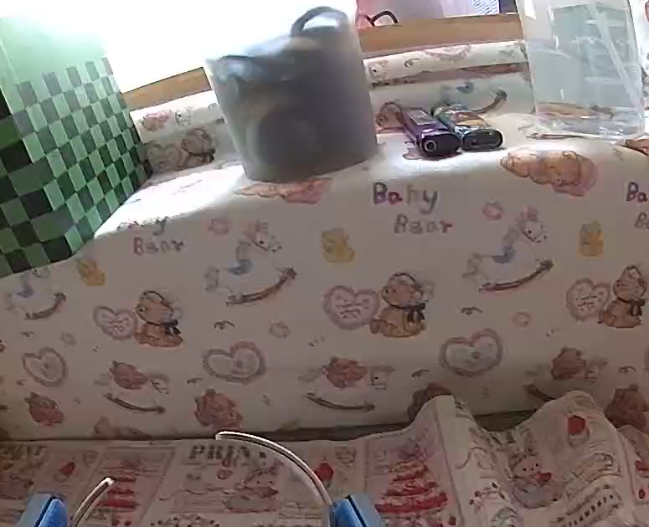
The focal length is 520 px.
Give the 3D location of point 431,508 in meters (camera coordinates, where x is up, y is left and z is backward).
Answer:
(-0.114, -0.057, -0.227)

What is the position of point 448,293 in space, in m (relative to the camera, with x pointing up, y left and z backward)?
(-0.013, -0.064, -0.261)

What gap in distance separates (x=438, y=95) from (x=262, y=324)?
0.622 feet

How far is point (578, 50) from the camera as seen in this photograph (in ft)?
0.831

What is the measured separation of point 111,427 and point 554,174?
315 millimetres

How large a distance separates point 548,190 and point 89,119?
0.815ft

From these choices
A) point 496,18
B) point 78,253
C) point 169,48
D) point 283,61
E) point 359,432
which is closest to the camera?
point 283,61

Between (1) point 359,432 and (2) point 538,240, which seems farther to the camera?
(1) point 359,432

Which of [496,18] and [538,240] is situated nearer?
[538,240]

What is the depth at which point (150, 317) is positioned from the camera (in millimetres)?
272

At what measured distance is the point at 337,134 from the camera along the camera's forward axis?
256mm

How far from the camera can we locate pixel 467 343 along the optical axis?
270 millimetres

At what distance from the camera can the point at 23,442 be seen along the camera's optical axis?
32.7 centimetres

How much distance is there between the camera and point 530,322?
0.263 metres

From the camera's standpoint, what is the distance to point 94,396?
0.305m

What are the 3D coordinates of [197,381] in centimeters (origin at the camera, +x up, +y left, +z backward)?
(-7.0, 7.5, -29.2)

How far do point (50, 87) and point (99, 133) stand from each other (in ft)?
0.167

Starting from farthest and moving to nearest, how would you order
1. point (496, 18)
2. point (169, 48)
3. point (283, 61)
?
point (169, 48)
point (496, 18)
point (283, 61)

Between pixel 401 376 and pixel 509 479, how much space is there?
0.084 m

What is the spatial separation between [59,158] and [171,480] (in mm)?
196

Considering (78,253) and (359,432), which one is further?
(359,432)

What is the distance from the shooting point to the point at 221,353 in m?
0.280

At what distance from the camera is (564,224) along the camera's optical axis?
9.35 inches
